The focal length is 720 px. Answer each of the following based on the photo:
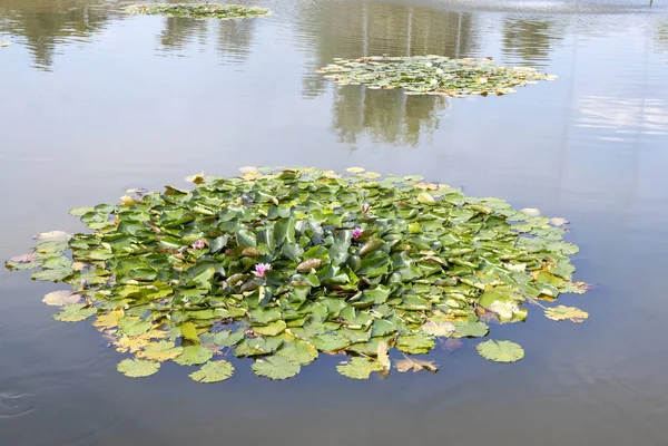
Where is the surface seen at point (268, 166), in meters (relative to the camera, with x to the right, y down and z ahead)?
(-0.52, -0.45, 5.70)

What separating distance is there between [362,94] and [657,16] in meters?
15.5

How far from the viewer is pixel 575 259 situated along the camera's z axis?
13.8 ft

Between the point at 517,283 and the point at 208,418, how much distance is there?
6.17ft

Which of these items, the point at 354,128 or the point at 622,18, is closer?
the point at 354,128

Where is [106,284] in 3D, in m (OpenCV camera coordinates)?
(-1.19, 0.32, 3.74)

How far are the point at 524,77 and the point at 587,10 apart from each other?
13885 mm

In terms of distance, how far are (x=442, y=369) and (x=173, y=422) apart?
1.16m

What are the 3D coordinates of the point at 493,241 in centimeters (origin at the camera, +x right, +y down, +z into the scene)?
(96, 11, 432)

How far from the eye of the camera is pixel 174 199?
4875 mm

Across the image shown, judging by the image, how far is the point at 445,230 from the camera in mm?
4355

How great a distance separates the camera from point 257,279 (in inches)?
144

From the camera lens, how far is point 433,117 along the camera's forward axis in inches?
295

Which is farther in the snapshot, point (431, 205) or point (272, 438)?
point (431, 205)

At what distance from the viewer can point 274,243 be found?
3.84 metres

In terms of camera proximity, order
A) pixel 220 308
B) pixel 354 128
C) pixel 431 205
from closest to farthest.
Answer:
pixel 220 308
pixel 431 205
pixel 354 128

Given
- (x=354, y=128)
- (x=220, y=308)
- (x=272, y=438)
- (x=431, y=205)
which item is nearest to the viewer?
(x=272, y=438)

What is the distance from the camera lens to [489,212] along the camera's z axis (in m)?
4.78

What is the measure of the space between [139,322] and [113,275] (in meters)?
0.58

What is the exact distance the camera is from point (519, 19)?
725 inches

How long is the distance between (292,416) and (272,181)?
2703 millimetres

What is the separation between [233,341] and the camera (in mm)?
3248

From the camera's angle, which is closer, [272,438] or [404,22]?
[272,438]
